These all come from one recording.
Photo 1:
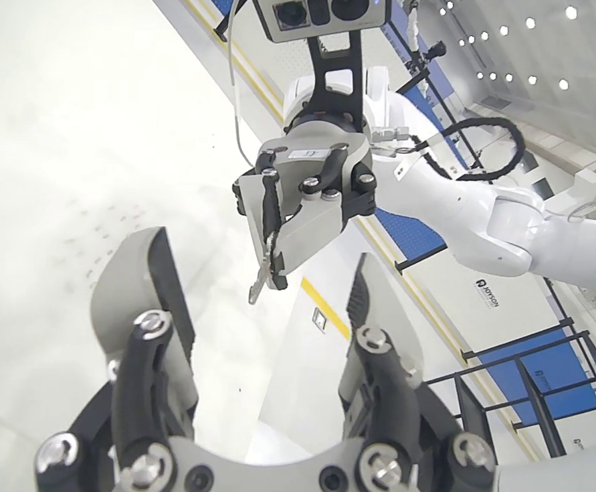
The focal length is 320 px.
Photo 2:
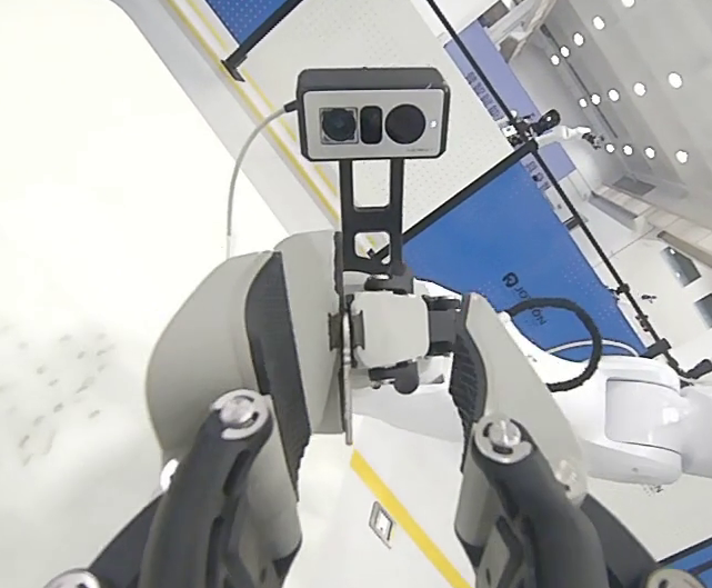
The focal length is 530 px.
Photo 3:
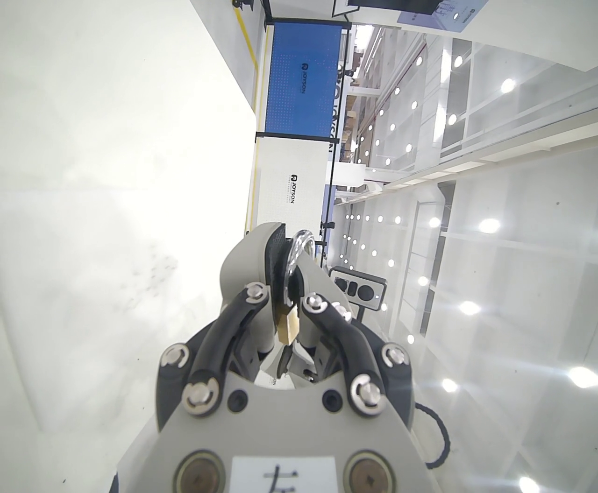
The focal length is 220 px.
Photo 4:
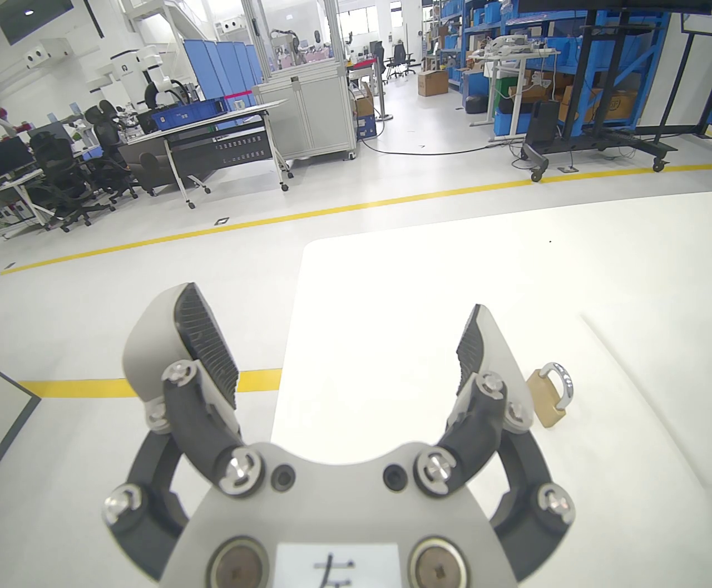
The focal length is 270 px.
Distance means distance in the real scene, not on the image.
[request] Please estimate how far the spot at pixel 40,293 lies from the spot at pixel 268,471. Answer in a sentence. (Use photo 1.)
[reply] My estimate is 237mm.
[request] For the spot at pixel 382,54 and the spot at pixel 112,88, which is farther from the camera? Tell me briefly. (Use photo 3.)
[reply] Farther: the spot at pixel 382,54
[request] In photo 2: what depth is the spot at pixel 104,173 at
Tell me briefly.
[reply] About 471mm.
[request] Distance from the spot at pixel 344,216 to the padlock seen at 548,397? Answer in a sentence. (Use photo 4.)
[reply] I get 1974mm.
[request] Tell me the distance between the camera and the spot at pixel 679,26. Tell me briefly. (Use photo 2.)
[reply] Maybe 5945mm.
